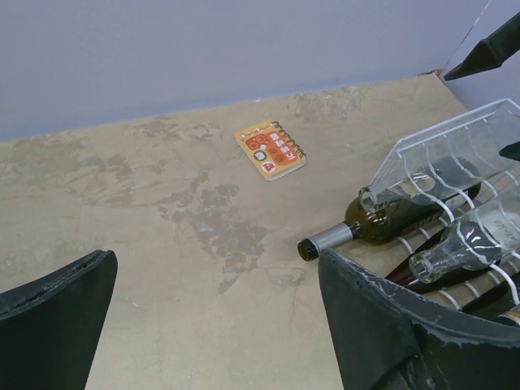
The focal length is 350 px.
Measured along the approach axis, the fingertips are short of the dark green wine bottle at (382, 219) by 20 centimeters.
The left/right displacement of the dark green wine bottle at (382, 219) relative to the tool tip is 20 centimeters to the right.
